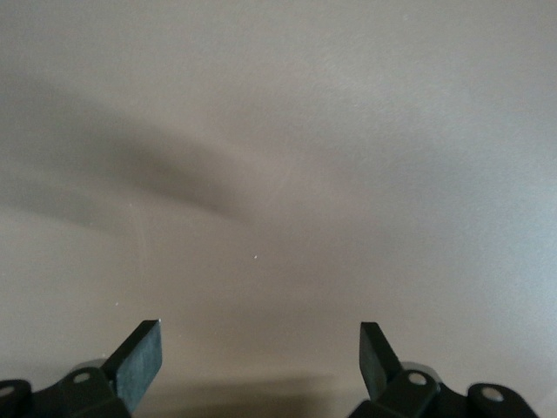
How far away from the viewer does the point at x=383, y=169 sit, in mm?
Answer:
approximately 243 millimeters
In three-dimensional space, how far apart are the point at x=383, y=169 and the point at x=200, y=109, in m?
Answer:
approximately 0.133 meters
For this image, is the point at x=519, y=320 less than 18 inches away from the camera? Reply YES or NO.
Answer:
YES
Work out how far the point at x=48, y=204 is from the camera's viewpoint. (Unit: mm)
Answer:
approximately 214 millimeters
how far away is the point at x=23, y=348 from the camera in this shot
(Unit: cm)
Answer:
approximately 26.3 centimeters
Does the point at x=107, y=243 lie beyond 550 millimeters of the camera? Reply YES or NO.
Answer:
NO
